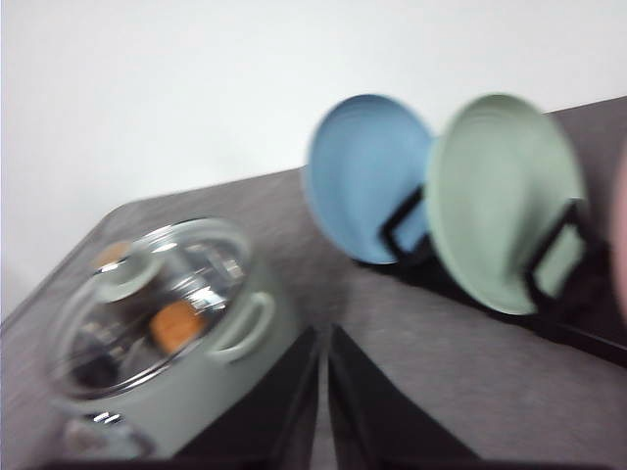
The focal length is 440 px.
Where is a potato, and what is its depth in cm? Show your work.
Pixel: (177, 326)
Edge pixels: (156, 340), (194, 310)
Size in pixels = sqrt((194 - 156)^2 + (340 - 310)^2) = 48 px
True size ≈ 4.9 cm
Distance = focal length * true size / size in pixels = 440 * 4.9 / 48 = 44.9 cm
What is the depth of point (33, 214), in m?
1.234
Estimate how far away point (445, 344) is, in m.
0.436
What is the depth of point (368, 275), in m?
0.552
